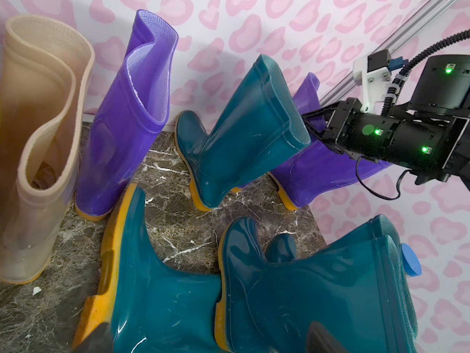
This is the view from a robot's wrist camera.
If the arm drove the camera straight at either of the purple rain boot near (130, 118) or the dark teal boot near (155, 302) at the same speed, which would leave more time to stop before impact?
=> The dark teal boot
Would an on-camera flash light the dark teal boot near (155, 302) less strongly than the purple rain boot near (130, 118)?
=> Yes
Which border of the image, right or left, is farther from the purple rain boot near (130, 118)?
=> Right
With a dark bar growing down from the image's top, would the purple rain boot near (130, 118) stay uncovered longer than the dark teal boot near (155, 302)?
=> No
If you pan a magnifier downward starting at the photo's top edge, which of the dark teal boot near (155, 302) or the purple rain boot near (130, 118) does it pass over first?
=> The purple rain boot
